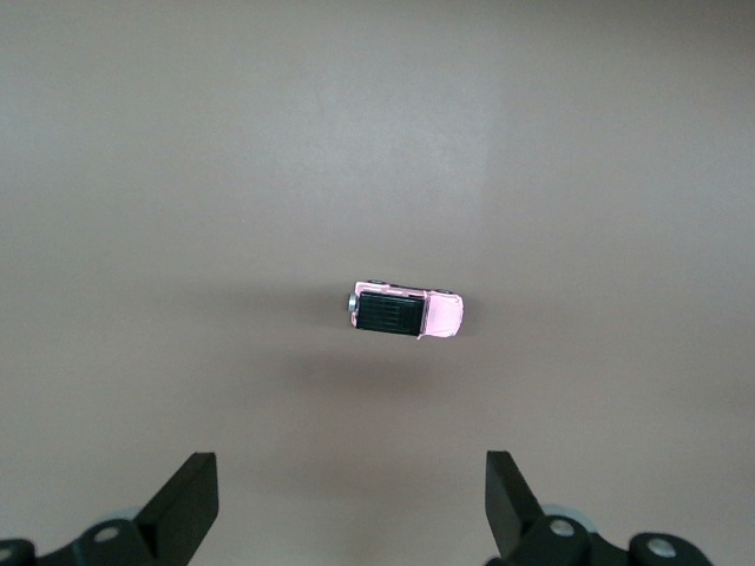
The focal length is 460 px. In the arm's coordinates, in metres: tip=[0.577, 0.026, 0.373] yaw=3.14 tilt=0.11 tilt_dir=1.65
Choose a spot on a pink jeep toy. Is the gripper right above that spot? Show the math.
Pink jeep toy: at (381, 307)
Spot straight below the gripper: (368, 283)
Gap right in the picture ≈ 0.013 m
Gap up in the picture ≈ -0.022 m
Picture right, in the arm's axes = (cos(yaw), sin(yaw)) = (cos(3.14), sin(3.14)) = (-1.000, 0.002)
Picture up, in the arm's axes = (-sin(yaw), cos(yaw)) = (-0.002, -1.000)
Move = gap right × picture right + gap up × picture up = 0.013 × (-1.000, 0.002) + (-0.022) × (-0.002, -1.000) = (-0.013, 0.022) m
Target = tip + move = (0.577, 0.026) + (-0.013, 0.022) = (0.564, 0.048) m
Length of the move = √((-0.013)² + 0.022²) = 0.026 m
Lined up (within 0.02 m)? 0.026 ≥ 0.02, so no
